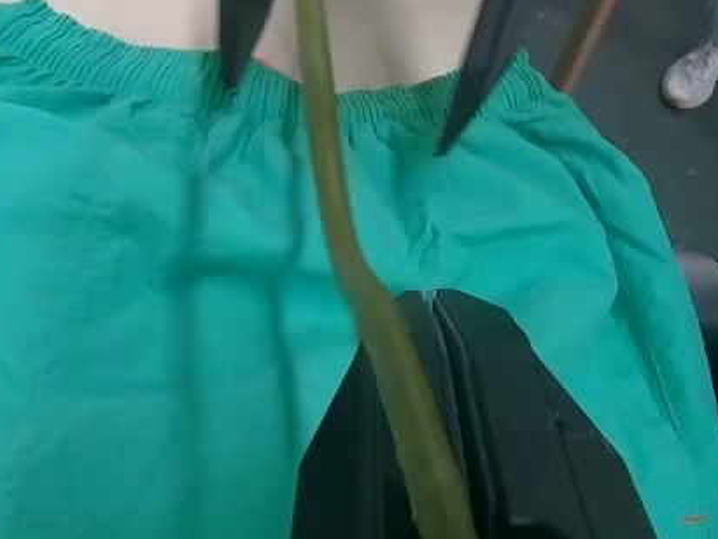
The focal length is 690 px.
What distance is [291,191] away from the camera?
8.91 inches

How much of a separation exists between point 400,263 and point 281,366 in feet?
0.17

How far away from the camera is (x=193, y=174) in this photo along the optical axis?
0.22 metres

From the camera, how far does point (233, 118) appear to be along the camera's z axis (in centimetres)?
24.8

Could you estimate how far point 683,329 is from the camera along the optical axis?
0.780ft

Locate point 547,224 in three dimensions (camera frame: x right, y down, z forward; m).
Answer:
(0.064, -0.015, 0.233)

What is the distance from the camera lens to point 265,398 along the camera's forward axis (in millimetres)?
194

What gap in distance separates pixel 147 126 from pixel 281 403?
0.365 feet

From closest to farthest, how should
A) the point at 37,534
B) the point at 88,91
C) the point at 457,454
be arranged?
the point at 457,454, the point at 37,534, the point at 88,91

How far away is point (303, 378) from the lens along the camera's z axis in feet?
0.65

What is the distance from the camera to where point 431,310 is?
0.271ft

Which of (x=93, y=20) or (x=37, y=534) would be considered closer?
(x=37, y=534)

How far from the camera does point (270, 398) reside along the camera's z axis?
194mm

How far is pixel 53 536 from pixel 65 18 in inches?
7.53

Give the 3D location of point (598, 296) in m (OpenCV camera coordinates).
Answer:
(0.079, 0.009, 0.228)

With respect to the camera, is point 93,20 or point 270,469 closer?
point 270,469

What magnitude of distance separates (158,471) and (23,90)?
147mm

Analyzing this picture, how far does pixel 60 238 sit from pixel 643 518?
0.18 m

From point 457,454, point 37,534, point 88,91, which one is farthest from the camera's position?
point 88,91

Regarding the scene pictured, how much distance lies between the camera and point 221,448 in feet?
0.61

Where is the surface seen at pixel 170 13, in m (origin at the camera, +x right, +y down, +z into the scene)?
(-0.080, -0.110, 0.293)

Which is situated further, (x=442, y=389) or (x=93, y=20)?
(x=93, y=20)

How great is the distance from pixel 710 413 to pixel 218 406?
0.16 m
